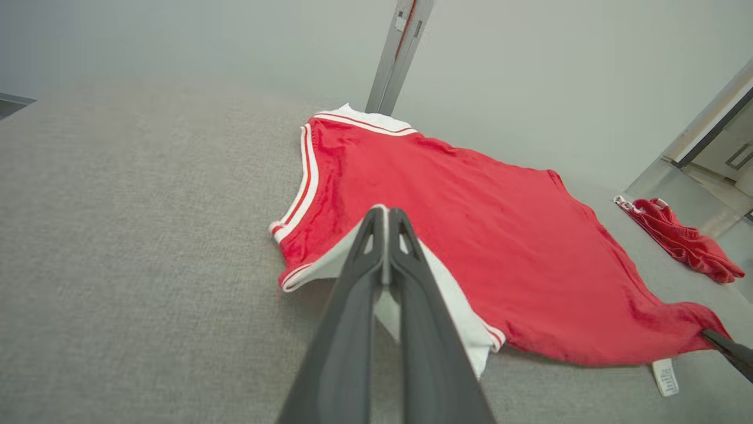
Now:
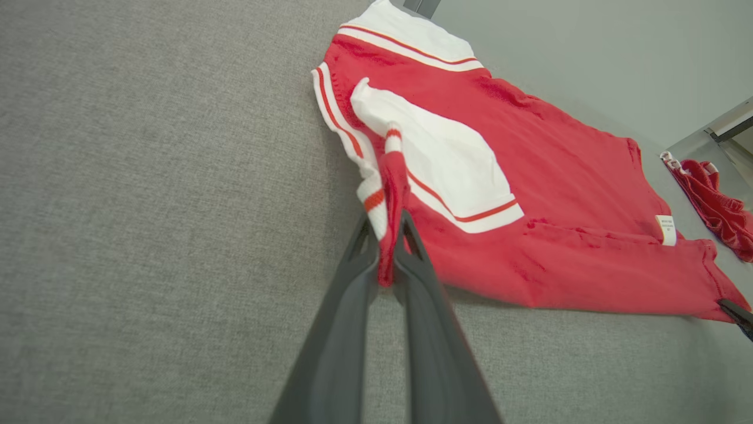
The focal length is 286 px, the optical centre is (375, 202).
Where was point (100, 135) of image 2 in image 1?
[116, 277]
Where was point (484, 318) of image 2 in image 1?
hidden
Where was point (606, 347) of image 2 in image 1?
[593, 400]
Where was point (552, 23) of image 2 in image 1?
[492, 103]
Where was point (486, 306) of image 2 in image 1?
hidden
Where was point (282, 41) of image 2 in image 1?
[263, 170]
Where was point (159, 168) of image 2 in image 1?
[165, 299]
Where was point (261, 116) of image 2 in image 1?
[248, 238]
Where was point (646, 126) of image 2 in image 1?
[601, 170]
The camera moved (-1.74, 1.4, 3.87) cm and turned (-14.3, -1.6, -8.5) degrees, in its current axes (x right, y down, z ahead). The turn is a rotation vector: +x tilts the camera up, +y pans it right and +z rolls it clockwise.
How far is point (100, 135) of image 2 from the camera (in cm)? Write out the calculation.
Match in image 1: (116, 277)
Lens distortion: too large to triangulate
Depth by eye ≈ 14.2 cm
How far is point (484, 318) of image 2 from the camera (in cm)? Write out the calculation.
Match in image 1: hidden, so can't triangulate
Depth by eye ≈ 18.2 cm
